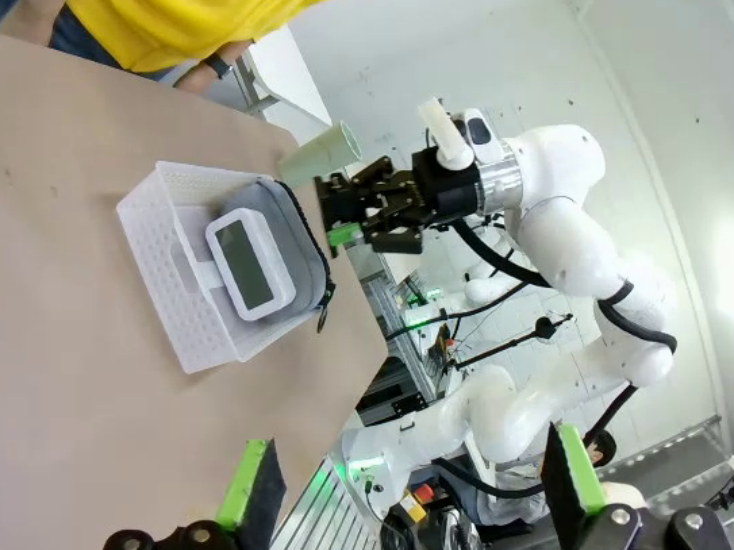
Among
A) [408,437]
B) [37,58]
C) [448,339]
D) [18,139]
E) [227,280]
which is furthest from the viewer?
[448,339]

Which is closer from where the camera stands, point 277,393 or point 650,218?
point 277,393

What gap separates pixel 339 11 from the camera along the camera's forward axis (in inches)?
106.30

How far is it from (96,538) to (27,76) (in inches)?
17.19

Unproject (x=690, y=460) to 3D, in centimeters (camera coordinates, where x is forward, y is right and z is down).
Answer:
(304.0, 251.7, 141.7)

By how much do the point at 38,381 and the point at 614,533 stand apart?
0.374 metres

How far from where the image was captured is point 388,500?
3.256 ft

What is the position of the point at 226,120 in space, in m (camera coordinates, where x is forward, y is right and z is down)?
(0.825, -0.251, -0.276)

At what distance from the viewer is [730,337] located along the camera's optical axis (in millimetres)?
2781

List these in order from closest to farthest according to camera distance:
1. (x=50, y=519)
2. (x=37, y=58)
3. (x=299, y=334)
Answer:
1. (x=50, y=519)
2. (x=37, y=58)
3. (x=299, y=334)

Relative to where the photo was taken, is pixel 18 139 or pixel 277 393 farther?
pixel 277 393

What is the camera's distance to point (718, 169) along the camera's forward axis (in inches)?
89.93

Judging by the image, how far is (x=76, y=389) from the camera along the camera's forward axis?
1.108 feet

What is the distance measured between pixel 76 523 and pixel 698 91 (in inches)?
118.43

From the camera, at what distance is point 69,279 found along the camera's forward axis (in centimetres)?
37.5

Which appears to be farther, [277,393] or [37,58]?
[277,393]

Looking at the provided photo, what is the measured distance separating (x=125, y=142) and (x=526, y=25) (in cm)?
340.5

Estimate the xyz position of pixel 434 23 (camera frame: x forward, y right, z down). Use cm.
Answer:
(306.4, 45.8, -173.8)

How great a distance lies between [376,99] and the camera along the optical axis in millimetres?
3491

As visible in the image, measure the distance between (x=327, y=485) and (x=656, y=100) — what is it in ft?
9.838

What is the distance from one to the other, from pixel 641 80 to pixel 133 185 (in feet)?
10.451

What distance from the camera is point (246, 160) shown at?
837 millimetres

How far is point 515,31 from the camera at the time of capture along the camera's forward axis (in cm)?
315.3
